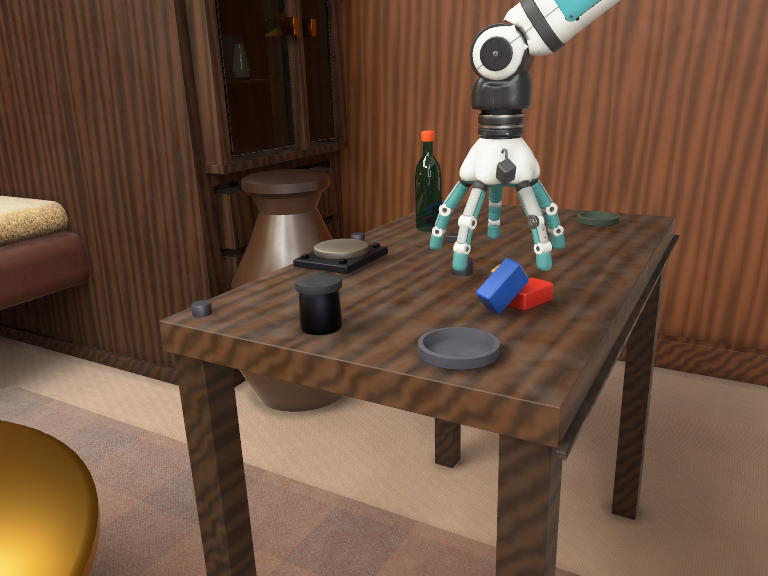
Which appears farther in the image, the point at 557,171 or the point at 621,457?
the point at 557,171

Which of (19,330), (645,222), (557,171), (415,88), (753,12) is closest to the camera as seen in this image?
(645,222)

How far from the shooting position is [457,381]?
0.743 m

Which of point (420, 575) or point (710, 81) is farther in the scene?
point (710, 81)

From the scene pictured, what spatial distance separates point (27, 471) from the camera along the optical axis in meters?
1.208

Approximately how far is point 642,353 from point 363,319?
2.980ft

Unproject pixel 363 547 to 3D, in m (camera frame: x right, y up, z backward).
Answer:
(-0.051, -0.648, -1.611)

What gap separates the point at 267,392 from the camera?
2267mm

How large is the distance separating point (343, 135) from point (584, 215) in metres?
1.524

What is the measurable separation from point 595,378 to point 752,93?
182.7cm

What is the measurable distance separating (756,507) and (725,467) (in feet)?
0.606

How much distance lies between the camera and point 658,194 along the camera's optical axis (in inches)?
95.17

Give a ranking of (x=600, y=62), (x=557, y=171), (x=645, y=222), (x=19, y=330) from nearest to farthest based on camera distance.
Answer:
(x=645, y=222) → (x=600, y=62) → (x=557, y=171) → (x=19, y=330)

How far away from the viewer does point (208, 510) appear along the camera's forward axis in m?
1.059

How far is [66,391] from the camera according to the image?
8.270 ft

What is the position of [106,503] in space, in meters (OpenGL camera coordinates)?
(-0.780, -0.605, -1.813)

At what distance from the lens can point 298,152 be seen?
8.310 feet

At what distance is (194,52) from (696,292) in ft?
6.552

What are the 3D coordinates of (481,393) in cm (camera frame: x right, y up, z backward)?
(10.9, -11.8, -72.1)

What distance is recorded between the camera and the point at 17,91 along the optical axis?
2525 millimetres

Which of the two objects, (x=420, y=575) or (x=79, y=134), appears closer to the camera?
(x=420, y=575)

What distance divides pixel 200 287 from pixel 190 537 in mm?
944

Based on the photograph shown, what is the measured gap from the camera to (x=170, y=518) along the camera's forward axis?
68.58 inches
